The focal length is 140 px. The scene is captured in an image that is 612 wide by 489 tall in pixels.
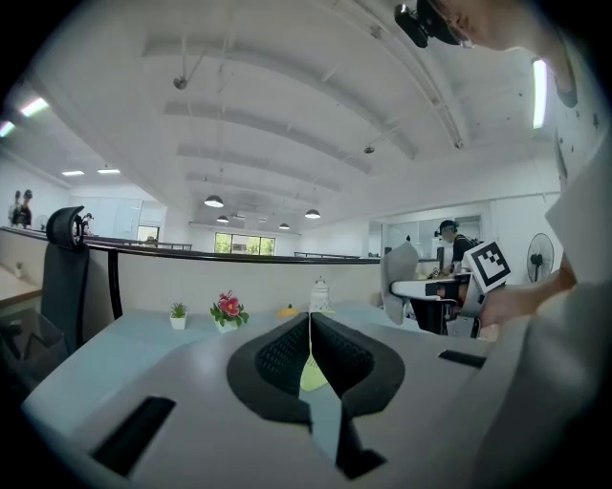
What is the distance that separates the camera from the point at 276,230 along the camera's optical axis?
6276 millimetres

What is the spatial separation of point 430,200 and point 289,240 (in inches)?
209.04

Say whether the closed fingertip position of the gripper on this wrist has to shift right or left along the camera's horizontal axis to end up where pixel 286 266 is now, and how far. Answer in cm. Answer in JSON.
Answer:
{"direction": "left", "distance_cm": 10.3}

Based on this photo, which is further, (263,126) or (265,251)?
(265,251)

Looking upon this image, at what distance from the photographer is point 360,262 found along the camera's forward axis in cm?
97.4

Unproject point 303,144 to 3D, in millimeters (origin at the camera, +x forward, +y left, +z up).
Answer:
(3004, 57, 2306)

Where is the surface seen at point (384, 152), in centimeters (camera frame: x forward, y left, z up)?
(304.2, -199.5, 229.9)

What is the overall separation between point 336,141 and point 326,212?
9.886 ft

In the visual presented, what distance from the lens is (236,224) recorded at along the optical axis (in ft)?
18.578

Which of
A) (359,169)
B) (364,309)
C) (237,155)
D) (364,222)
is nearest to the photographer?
(364,309)

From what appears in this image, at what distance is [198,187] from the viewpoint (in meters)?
4.366

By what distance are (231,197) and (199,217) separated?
158.6 cm

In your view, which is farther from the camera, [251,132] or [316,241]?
[316,241]

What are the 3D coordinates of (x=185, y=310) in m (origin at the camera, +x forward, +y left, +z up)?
(0.398, 0.432, -0.244)

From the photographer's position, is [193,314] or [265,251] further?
[265,251]

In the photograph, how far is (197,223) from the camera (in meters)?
4.934

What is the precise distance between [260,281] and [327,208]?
5.498m

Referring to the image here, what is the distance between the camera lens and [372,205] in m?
4.273

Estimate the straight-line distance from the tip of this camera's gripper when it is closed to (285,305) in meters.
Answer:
0.631

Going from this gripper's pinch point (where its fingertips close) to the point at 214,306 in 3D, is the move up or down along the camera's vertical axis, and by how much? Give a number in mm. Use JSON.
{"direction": "down", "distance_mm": 145}

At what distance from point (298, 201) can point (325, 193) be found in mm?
1160

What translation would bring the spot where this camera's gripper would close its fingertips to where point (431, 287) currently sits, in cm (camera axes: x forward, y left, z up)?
(5.4, -17.2, -1.0)

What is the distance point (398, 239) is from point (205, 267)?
5511 millimetres

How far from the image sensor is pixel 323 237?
5769 millimetres

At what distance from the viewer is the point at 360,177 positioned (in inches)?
169.27

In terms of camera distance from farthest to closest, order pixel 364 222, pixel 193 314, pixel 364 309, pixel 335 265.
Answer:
pixel 364 222 > pixel 335 265 > pixel 364 309 > pixel 193 314

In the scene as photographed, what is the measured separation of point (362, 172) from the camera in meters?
3.971
